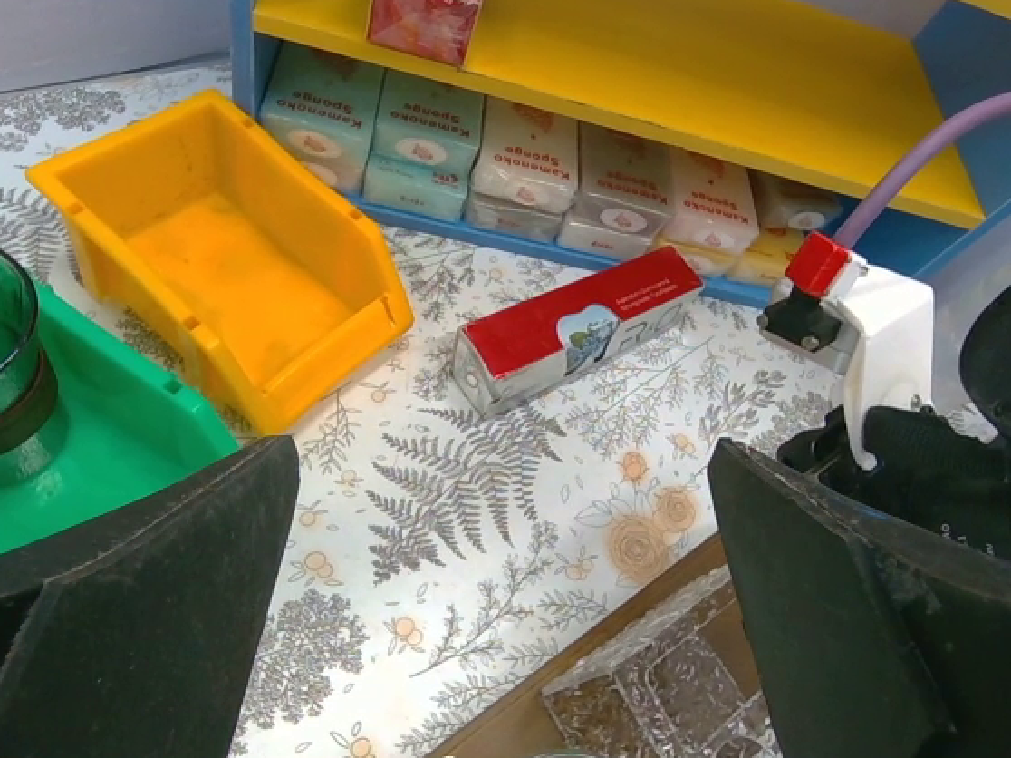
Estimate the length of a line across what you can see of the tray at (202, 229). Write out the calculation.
True size ≈ 18.3 cm
Edge pixels: (103, 137), (353, 369)
Apparent size = sqrt((353 - 103)^2 + (369 - 137)^2) = 341 px
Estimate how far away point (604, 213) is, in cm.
50.2
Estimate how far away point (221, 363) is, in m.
0.347
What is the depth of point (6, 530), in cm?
34.3
